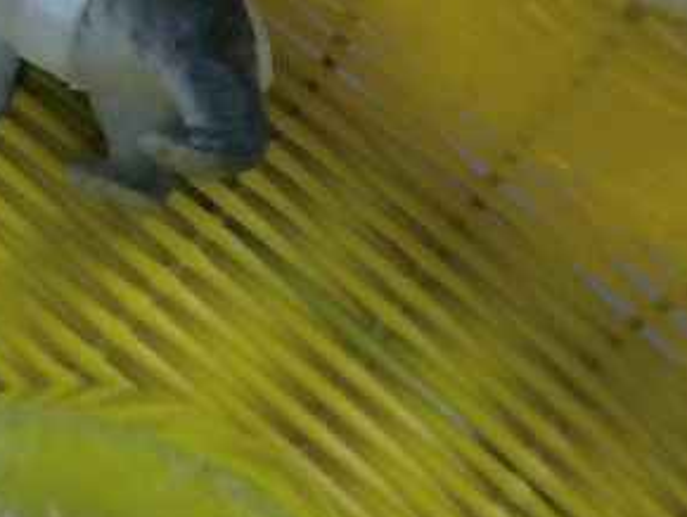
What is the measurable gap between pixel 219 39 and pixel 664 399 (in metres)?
0.100

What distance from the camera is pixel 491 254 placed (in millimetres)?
194

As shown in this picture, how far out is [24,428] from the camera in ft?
0.392

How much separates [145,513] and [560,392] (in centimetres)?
9.5

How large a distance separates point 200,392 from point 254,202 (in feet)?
0.111

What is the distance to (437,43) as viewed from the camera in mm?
169

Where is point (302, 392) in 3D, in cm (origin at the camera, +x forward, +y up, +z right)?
(19.2, -2.3, -0.7)

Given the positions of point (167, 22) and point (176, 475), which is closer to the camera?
point (176, 475)

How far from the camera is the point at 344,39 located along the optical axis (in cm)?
18.1

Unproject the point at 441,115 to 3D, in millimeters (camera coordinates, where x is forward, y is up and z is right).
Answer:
(182, 24, 16)

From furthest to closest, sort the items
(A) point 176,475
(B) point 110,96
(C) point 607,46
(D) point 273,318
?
(D) point 273,318
(B) point 110,96
(C) point 607,46
(A) point 176,475

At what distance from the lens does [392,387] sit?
19.3 cm

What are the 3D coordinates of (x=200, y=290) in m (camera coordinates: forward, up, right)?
(0.189, -0.006, -0.025)

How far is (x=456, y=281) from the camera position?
0.631 feet

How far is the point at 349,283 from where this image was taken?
191mm

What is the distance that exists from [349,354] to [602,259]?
0.150 feet

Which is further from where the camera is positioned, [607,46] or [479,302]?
[479,302]

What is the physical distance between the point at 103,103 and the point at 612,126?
7.9 cm

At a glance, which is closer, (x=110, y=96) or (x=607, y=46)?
(x=607, y=46)

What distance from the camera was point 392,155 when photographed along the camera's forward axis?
0.192 metres

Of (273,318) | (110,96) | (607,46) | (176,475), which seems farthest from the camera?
(273,318)

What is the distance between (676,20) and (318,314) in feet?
0.265

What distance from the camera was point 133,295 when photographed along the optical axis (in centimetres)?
18.7
